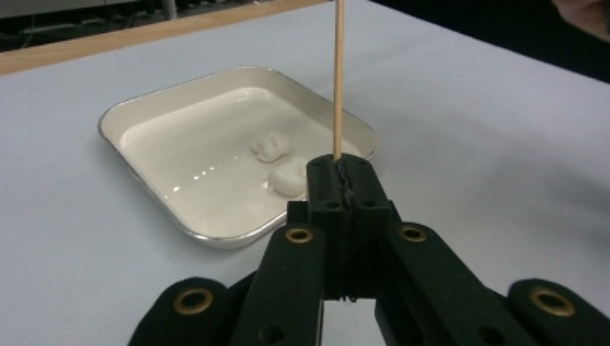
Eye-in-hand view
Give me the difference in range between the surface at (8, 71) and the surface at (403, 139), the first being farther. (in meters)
Approximately 0.049 meters.

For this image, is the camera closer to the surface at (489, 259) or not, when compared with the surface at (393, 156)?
Yes.

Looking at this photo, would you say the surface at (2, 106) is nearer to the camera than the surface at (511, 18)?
Yes.

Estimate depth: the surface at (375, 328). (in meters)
Approximately 0.156 meters.

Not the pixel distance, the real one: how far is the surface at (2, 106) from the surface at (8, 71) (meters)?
Approximately 0.103 meters.

